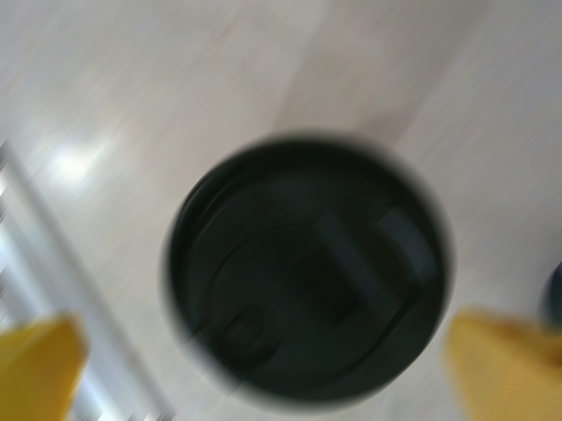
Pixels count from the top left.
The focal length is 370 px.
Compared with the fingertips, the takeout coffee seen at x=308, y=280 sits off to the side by 13 millimetres to the right.
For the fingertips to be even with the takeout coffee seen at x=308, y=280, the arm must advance 14 millimetres.
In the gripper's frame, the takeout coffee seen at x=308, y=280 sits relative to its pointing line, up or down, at 6 millimetres up.
